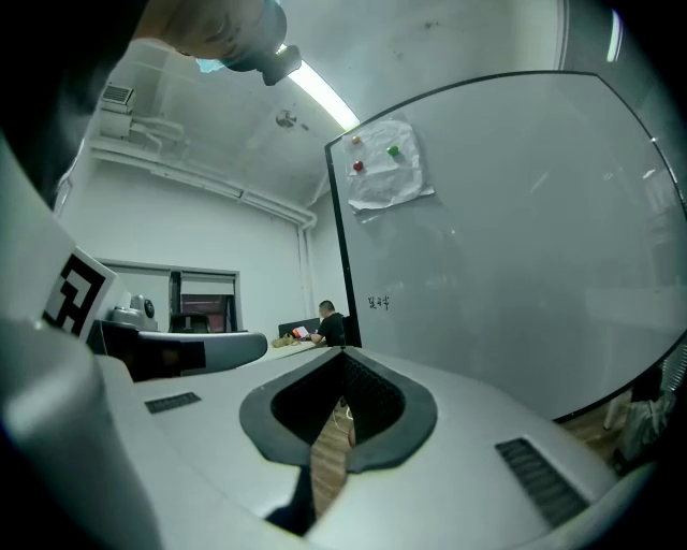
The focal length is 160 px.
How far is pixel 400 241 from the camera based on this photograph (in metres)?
0.332

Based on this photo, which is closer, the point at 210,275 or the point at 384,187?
the point at 384,187

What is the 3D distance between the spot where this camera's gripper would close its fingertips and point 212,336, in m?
0.088

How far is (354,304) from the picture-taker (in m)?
0.380

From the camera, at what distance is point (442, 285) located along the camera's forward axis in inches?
11.05

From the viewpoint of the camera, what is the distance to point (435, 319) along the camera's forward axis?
11.12 inches

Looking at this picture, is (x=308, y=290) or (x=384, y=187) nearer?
(x=384, y=187)

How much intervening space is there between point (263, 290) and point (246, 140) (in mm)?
2220

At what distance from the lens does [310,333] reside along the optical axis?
2335 mm

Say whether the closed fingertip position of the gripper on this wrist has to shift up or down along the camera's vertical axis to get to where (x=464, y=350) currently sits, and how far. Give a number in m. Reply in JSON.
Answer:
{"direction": "down", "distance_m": 0.096}

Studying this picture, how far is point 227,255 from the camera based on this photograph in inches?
74.78

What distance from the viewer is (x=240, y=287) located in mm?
1957

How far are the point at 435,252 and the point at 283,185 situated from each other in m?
3.273

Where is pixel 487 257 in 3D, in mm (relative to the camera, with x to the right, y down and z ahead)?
(262, -26, 238)

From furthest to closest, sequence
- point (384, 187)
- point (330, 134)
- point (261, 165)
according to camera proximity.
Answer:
point (261, 165)
point (330, 134)
point (384, 187)

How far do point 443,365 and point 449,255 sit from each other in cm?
21.6

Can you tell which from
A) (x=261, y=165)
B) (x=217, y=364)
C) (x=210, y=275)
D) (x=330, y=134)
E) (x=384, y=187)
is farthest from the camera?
(x=261, y=165)

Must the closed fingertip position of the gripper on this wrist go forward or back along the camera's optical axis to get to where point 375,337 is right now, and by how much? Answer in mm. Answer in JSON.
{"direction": "forward", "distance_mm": 239}

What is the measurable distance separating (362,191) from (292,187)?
3101mm

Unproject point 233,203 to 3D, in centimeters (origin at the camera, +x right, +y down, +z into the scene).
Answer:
(-166.4, -102.4, 206.6)

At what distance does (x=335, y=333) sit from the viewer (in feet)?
6.073

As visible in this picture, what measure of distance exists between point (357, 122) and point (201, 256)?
236.1cm

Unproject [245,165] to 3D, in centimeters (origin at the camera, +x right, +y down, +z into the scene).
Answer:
(-162.1, -173.4, 214.9)

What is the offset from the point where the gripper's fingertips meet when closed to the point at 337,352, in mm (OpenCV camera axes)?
(3, 0, -8)

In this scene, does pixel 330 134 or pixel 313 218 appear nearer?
pixel 330 134

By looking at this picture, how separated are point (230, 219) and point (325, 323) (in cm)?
198.0

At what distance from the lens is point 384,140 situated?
366mm
